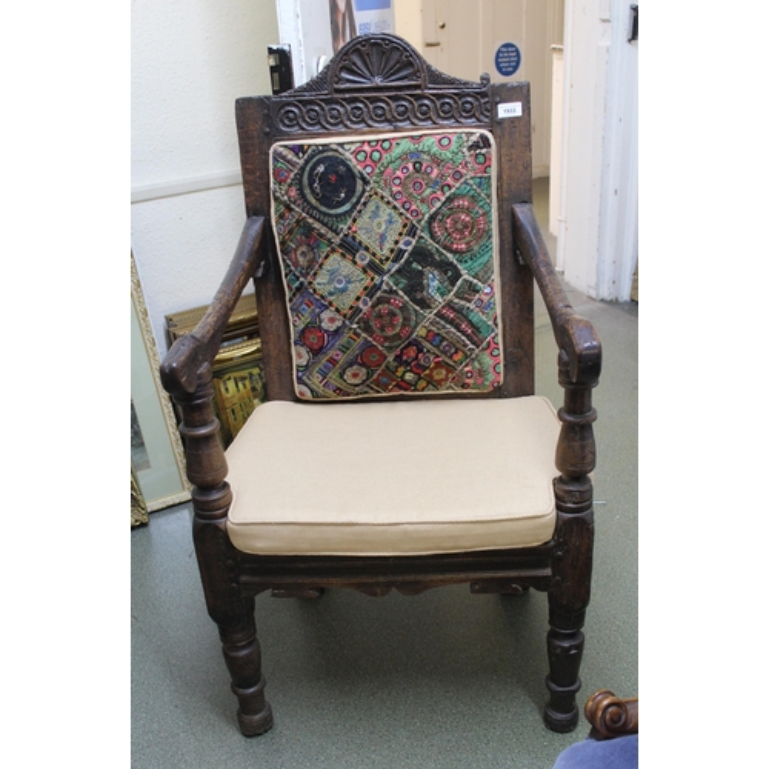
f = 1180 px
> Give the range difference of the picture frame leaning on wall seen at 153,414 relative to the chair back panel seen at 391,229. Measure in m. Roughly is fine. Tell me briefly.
Just about 0.5 m.
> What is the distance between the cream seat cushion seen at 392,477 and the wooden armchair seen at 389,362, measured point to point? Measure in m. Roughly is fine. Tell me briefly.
About 0.3 m apart.
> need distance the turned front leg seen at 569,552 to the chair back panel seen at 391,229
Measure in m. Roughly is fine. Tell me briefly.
approx 0.6 m
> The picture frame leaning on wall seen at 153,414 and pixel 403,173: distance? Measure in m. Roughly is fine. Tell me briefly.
Straight line: 0.9 m.
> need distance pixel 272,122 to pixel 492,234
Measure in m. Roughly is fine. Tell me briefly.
Best guess: 0.4 m.
